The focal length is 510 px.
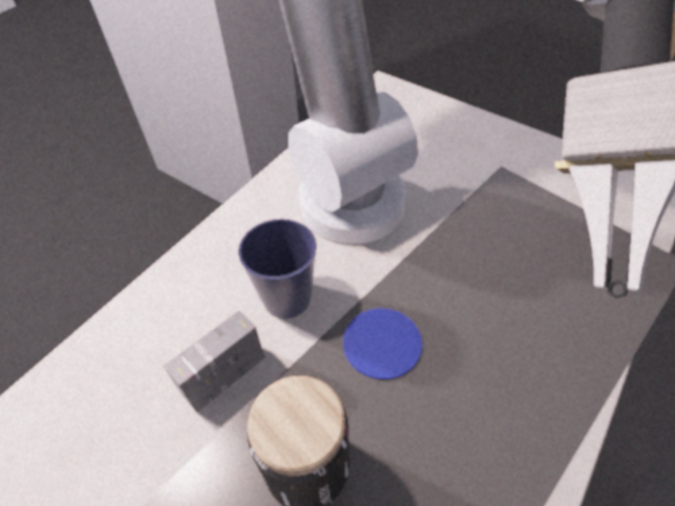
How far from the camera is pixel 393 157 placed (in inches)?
23.40

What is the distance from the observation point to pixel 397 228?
673mm

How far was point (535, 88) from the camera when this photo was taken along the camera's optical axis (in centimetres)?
246.3

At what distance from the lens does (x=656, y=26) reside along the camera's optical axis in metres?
0.37

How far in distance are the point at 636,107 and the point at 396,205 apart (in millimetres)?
325

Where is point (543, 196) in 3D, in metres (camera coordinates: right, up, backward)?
(0.291, 0.080, -0.704)

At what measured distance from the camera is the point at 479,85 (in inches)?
97.84

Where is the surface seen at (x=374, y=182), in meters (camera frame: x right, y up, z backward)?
(0.045, 0.084, -0.603)

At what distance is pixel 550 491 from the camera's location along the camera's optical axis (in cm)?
46.2

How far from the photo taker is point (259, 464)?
388 millimetres

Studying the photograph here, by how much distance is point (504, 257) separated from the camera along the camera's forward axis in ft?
2.09

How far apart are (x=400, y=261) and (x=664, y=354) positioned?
4.434 ft

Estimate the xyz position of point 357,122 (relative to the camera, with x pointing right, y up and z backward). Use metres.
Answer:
(0.022, 0.146, -0.562)

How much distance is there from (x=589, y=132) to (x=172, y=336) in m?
0.47

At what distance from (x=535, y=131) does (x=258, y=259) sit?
0.50 m

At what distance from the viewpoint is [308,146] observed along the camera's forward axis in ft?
1.91
